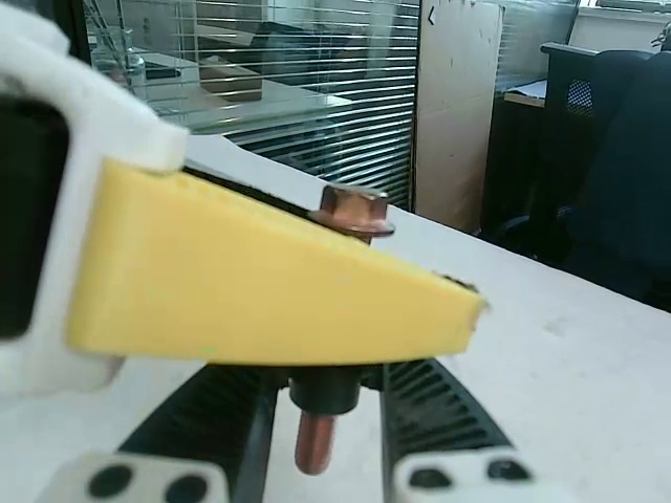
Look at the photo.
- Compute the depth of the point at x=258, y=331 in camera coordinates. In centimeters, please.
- 7.8 centimeters
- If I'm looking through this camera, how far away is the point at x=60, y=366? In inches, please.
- 2.6 inches
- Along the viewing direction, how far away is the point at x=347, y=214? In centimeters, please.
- 12.0 centimeters
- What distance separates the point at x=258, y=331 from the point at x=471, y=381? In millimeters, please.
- 265 millimeters
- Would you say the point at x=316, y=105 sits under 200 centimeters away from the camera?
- Yes
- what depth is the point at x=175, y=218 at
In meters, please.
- 0.067 meters
